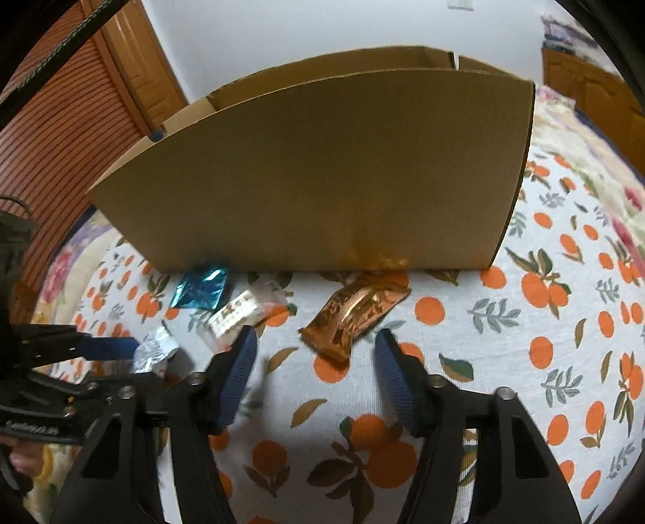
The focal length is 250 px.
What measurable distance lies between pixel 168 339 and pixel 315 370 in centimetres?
10.3

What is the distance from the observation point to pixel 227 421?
0.069 meters

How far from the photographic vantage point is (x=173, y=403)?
61mm

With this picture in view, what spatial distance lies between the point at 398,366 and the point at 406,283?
0.258ft

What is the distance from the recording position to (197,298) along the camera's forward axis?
18.3cm

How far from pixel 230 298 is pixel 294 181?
0.113 metres

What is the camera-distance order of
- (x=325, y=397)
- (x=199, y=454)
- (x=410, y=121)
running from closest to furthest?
(x=199, y=454)
(x=410, y=121)
(x=325, y=397)

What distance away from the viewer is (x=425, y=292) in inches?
5.79

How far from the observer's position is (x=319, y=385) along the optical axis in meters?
0.129

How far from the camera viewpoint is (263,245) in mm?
161

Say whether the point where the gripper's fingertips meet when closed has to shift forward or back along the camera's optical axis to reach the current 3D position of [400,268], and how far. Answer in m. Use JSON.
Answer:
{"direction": "forward", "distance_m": 0.027}

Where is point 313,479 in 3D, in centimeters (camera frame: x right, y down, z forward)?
(-0.1, 11.1, 9.4)

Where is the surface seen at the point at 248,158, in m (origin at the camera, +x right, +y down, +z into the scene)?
(-0.031, -0.051, 0.105)

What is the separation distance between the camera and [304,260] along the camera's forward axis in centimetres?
16.9

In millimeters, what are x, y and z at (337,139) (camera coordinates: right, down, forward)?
(9, -52, 92)

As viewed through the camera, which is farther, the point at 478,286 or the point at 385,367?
the point at 478,286

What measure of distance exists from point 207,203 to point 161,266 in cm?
13.3

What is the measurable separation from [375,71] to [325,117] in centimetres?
2.7

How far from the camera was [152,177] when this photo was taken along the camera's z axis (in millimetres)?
119

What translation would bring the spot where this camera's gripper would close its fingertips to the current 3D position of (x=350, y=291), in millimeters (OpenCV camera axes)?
(19, -23, 14)

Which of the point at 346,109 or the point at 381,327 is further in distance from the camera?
the point at 381,327

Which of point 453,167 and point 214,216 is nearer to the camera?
point 453,167

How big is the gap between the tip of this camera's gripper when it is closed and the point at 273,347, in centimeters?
3.8

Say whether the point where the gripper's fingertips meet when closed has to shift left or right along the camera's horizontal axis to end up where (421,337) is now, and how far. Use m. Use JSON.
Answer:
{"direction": "right", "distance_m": 0.060}

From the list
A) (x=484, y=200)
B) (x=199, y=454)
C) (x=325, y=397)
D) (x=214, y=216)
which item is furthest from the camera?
(x=214, y=216)

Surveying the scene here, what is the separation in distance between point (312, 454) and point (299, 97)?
6.51 inches

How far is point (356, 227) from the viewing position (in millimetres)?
134
